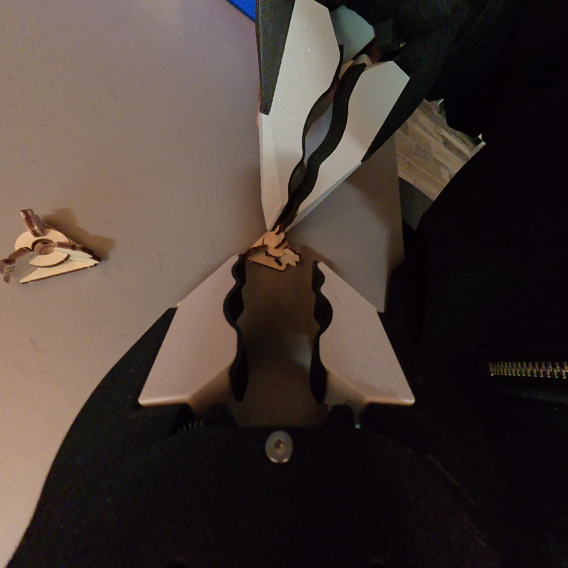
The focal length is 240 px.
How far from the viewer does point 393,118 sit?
125 millimetres

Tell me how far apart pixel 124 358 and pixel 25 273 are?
0.235ft

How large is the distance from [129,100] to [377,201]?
0.218 meters

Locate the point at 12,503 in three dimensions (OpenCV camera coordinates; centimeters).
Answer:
(-9.8, 7.9, 8.6)

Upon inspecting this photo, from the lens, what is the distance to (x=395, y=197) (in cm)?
26.2

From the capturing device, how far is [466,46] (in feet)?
0.642

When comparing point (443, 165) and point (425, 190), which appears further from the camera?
point (443, 165)

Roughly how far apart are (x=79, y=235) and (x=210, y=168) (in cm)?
8.8

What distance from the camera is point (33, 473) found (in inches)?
3.56

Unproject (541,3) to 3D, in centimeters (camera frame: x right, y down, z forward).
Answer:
(18.2, -19.9, 16.9)

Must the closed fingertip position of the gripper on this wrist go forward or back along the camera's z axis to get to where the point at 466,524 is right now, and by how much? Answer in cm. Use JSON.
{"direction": "back", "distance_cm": 11.2}

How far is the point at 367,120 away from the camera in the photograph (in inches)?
4.84

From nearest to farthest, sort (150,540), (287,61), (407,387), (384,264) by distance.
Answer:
(150,540) < (407,387) < (287,61) < (384,264)

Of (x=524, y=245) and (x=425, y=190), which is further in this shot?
(x=425, y=190)

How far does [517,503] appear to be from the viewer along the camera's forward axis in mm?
111

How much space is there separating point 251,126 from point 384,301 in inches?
7.22

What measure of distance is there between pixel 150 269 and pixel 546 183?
23.2 cm

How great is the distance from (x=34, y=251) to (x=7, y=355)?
0.043 meters

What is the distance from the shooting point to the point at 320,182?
0.137 meters

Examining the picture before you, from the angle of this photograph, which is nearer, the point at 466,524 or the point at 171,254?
the point at 466,524

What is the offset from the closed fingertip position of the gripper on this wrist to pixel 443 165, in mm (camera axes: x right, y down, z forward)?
(1428, -1046, 1976)

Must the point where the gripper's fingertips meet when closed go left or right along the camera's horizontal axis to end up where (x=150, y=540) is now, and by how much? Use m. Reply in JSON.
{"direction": "left", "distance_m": 0.022}

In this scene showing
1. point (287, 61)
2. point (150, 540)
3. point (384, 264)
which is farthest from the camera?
point (384, 264)

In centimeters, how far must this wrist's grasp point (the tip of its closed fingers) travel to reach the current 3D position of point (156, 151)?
10.6

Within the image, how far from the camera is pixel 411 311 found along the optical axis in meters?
0.191

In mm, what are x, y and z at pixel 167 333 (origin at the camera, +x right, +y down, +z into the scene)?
(-40, 17, 83)

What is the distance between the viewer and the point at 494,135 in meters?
0.190
